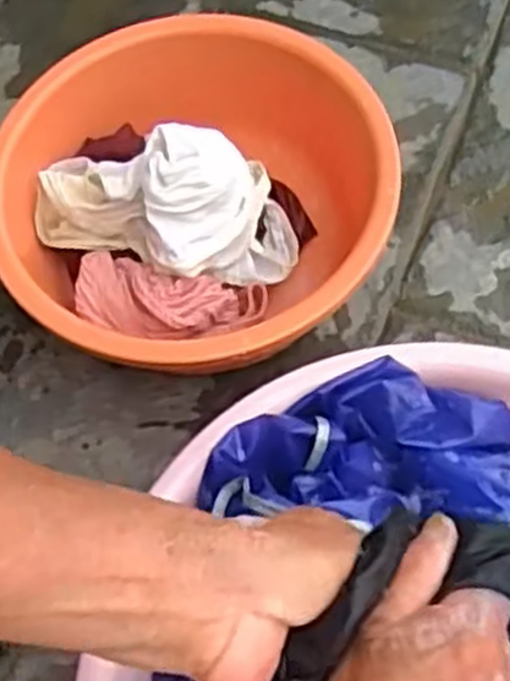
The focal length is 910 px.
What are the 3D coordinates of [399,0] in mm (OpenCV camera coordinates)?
(167, -391, 1000)

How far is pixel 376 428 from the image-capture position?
0.619 metres

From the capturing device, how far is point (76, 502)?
1.187 feet

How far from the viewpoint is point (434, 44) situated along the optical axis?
3.165ft

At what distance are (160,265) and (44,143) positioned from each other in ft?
0.556

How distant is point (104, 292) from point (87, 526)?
1.438 feet

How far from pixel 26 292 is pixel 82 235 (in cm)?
12.5

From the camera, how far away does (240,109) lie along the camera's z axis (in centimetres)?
87.8

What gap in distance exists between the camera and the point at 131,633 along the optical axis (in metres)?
0.365

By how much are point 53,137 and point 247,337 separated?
0.292 metres

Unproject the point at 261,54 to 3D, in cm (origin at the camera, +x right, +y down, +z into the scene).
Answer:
(0.6, -26.4, 80.9)

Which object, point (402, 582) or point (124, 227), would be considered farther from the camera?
point (124, 227)

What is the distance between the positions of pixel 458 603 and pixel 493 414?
27.2 cm

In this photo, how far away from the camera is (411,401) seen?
0.606m

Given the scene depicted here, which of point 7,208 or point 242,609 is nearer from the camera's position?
point 242,609

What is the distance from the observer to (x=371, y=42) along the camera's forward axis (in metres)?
0.975

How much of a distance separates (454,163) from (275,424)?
0.417 m

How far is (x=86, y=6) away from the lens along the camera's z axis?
42.00 inches

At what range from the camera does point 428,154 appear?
906 mm

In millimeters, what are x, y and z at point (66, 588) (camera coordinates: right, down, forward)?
(-70, 89, 355)
